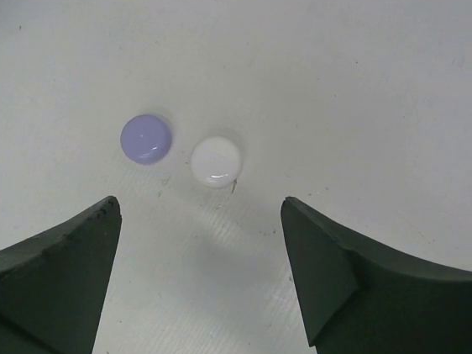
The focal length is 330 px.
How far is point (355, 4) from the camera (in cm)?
33.9
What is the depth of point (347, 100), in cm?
31.8
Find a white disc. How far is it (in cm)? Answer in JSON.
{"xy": [217, 159], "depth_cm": 30.4}
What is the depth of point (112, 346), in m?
0.296
